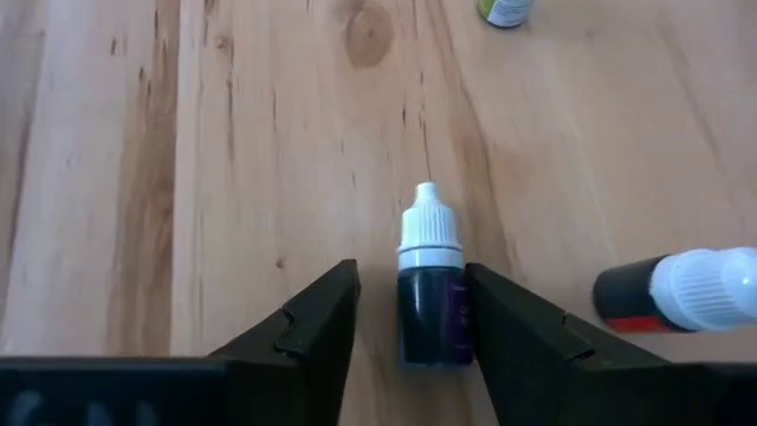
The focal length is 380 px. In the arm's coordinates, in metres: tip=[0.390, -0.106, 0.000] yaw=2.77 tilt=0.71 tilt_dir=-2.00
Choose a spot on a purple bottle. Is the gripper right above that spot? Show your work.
Purple bottle: at (432, 289)
Spot straight below the gripper: (416, 283)
Gap right in the picture ≈ 0.000 m
Gap up in the picture ≈ -0.006 m
Picture right, in the arm's axes = (cos(yaw), sin(yaw)) = (cos(2.77), sin(2.77)) = (-0.932, 0.363)
Picture up, in the arm's axes = (-sin(yaw), cos(yaw)) = (-0.363, -0.932)
Move = gap right * picture right + gap up * picture up = 0.000 * (-0.932, 0.363) + (-0.006) * (-0.363, -0.932) = (0.002, 0.006) m
New position = tip + move = (0.390, -0.106) + (0.002, 0.006) = (0.392, -0.100) m
Length of the move = sqrt(0.002^2 + 0.006^2) = 0.006 m
Lined up (within 0.02 m)? 0.006 < 0.02, so yes
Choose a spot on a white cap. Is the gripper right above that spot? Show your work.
White cap: at (703, 289)
Spot straight below the gripper: (416, 283)
Gap right in the picture ≈ 0.050 m
Gap up in the picture ≈ -0.009 m
Picture right, in the arm's axes = (cos(yaw), sin(yaw)) = (cos(2.77), sin(2.77)) = (-0.932, 0.363)
Picture up, in the arm's axes = (-sin(yaw), cos(yaw)) = (-0.363, -0.932)
Move = gap right * picture right + gap up * picture up = 0.050 * (-0.932, 0.363) + (-0.009) * (-0.363, -0.932) = (-0.043, 0.027) m
New position = tip + move = (0.390, -0.106) + (-0.043, 0.027) = (0.347, -0.079) m
Length of the move = sqrt((-0.043)^2 + 0.027^2) = 0.051 m
Lined up (within 0.02 m)? 0.051 >= 0.02, so no
